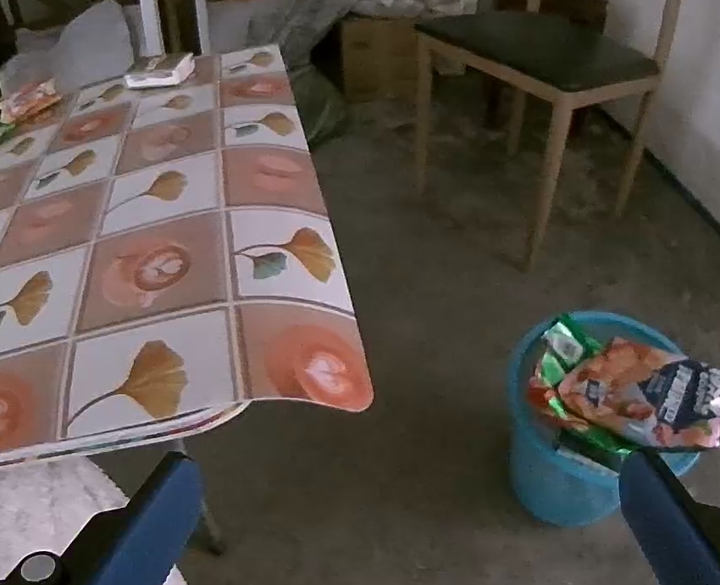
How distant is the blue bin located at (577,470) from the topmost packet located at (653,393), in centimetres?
12.7 centimetres
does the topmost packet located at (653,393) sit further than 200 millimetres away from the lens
Yes
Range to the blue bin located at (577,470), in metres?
0.474 metres
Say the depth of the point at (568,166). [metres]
1.274 metres
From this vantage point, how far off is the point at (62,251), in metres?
0.334 metres
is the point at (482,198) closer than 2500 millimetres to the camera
Yes
